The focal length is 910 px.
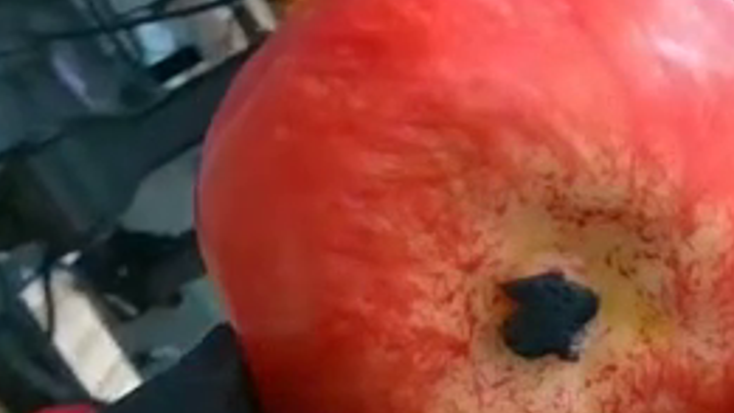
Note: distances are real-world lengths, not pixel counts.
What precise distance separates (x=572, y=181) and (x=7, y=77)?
256.7 cm

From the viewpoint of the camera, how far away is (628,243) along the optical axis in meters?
0.084

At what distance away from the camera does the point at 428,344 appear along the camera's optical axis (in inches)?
3.40

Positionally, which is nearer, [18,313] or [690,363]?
[690,363]

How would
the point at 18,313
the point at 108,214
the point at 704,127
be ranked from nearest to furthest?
the point at 704,127
the point at 108,214
the point at 18,313

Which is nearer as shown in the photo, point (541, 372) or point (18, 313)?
point (541, 372)

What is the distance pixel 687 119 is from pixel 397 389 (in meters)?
0.037

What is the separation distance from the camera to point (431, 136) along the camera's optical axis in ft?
0.275

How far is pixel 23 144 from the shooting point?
0.634m

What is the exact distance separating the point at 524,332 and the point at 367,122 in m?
0.025

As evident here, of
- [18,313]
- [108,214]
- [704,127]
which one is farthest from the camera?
[18,313]

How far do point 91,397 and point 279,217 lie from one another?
2.347 ft

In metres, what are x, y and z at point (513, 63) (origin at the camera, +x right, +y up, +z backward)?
(0.013, 0.013, -0.083)

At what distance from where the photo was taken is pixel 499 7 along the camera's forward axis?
0.279 ft

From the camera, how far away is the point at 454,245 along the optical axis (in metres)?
0.085

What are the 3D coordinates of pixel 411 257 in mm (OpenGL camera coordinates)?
(4, -5, -85)

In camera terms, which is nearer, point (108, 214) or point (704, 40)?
point (704, 40)

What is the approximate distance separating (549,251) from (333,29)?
1.18 inches

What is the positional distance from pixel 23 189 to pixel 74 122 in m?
0.058

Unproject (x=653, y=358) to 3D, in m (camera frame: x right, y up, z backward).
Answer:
(0.028, -0.015, -0.087)

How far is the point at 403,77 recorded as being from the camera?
8.4 centimetres

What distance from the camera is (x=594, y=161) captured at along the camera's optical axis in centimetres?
8.2

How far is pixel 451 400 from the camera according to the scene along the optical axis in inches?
3.43
